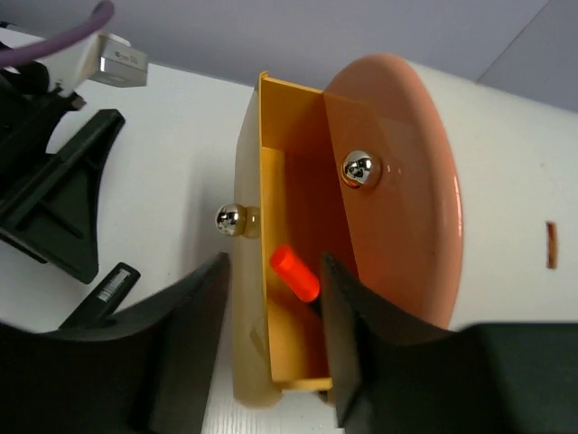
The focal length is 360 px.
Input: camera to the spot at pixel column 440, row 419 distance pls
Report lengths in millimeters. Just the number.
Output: 45
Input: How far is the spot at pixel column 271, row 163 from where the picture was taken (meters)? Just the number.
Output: 0.320
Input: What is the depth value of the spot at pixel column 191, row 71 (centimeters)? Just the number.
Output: 53.7
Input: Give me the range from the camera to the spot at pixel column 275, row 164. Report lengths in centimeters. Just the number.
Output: 32.1
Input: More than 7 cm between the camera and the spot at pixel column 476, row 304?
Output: Yes.
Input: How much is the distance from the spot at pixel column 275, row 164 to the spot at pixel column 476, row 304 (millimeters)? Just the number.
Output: 213
